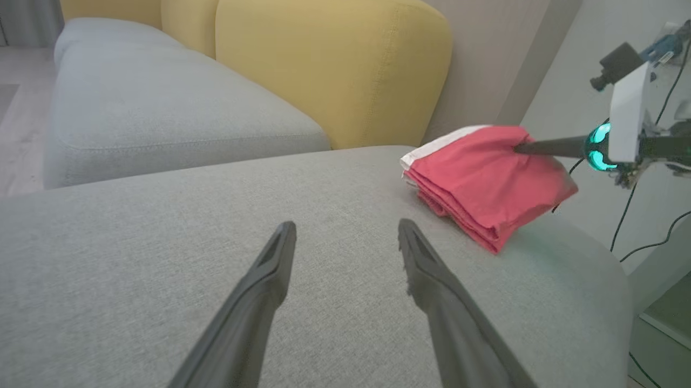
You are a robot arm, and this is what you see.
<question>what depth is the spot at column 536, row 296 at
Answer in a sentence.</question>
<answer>The distance between the lens and the spot at column 536, row 296 is 0.271 meters.</answer>
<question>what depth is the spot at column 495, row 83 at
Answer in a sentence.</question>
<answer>The distance between the lens and the spot at column 495, row 83 is 0.711 meters.</answer>
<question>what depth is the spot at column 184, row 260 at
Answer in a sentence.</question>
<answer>The distance between the lens and the spot at column 184, row 260 is 0.200 meters.</answer>
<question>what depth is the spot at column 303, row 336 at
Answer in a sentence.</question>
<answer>The distance between the lens and the spot at column 303, row 336 is 0.172 meters.</answer>
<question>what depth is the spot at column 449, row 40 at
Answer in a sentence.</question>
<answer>The distance between the lens and the spot at column 449, row 40 is 0.718 meters.</answer>
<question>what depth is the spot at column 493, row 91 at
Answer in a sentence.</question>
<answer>The distance between the lens and the spot at column 493, row 91 is 0.721 meters.</answer>
